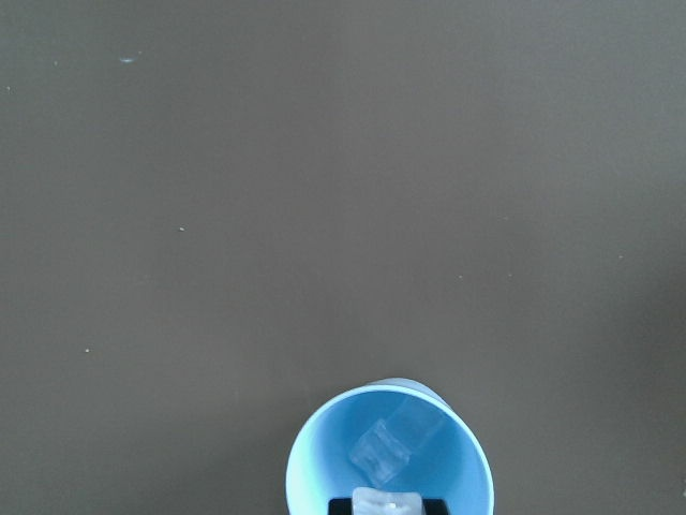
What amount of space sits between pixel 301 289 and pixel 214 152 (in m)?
0.099

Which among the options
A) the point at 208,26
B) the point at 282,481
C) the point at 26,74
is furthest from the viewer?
the point at 26,74

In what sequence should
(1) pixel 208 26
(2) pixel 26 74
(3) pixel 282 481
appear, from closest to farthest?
(3) pixel 282 481, (1) pixel 208 26, (2) pixel 26 74

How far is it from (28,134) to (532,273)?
1.067 ft

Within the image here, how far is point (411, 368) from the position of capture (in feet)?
0.882

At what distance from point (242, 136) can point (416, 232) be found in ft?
0.390

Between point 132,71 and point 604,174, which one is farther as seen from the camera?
point 132,71

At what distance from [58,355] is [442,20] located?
0.305 metres

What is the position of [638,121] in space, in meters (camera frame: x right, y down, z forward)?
(0.154, -0.070, 0.259)

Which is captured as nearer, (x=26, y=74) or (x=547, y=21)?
(x=547, y=21)

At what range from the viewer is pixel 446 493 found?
0.778 ft

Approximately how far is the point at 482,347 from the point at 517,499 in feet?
0.258

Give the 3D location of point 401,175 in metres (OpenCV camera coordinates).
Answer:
(0.032, -0.045, 0.279)

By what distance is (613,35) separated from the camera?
265 mm

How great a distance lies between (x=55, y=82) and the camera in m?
0.324

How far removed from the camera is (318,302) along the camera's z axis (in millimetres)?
281

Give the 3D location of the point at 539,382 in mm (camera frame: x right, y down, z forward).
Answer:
(101, 66, 257)

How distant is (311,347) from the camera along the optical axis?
279 millimetres

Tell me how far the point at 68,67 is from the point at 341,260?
223 mm

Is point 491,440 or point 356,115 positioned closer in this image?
point 491,440

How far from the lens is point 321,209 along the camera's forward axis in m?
0.285

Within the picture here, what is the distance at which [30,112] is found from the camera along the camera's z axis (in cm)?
32.5

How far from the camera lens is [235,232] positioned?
29.3cm
